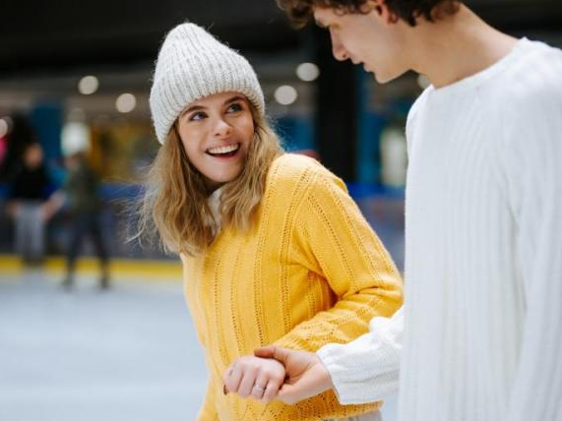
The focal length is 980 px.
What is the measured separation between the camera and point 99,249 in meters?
10.4

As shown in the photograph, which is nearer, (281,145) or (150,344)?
(281,145)

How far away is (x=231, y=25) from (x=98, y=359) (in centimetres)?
743

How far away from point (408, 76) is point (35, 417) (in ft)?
30.2

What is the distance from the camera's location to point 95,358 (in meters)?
6.54

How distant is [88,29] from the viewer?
1382 centimetres

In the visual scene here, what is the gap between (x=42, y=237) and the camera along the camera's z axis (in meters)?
12.6

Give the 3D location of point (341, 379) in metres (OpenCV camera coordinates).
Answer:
(0.08, 0.22, 1.29)

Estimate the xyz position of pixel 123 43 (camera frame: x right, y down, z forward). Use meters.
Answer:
(-2.50, -2.65, 15.61)

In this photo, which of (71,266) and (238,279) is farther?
(71,266)

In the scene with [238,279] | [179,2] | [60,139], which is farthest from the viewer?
[60,139]

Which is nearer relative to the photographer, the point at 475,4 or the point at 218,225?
the point at 218,225

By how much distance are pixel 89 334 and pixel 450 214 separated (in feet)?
22.5

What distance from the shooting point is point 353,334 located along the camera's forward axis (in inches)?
56.2

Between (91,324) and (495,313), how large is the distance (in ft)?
24.3

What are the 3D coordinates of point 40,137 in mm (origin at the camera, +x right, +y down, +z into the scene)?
(-4549, -1389, 18594)

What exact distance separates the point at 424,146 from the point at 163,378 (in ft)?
16.7

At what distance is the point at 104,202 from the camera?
12808 mm

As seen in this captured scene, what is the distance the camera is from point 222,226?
1.54 meters

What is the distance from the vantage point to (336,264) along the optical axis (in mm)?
1485

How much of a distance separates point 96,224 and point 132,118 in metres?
7.63

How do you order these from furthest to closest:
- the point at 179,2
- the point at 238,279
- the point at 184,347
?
the point at 179,2
the point at 184,347
the point at 238,279

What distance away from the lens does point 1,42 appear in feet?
48.4
